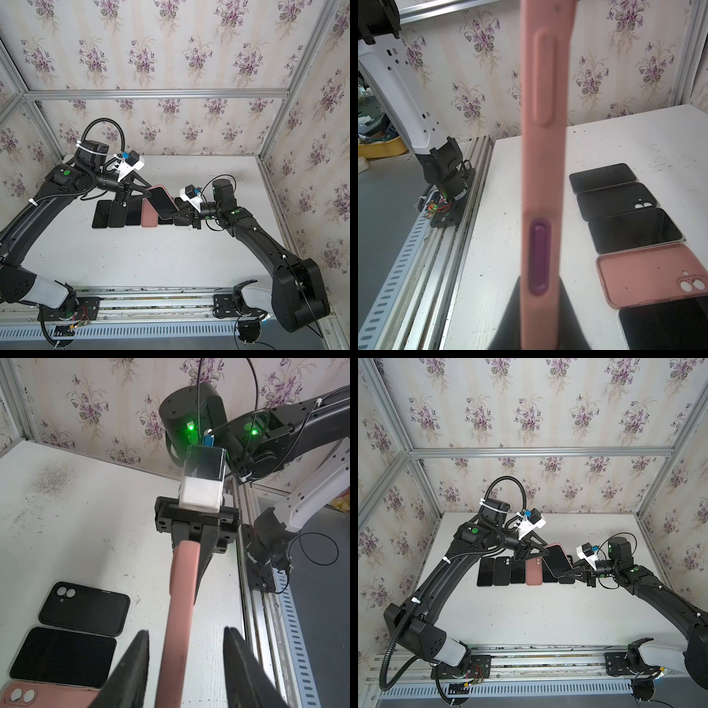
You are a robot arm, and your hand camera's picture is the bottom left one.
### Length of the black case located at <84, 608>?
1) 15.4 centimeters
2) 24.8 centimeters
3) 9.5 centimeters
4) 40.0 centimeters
1

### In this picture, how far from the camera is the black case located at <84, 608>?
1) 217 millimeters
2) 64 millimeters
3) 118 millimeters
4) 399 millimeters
4

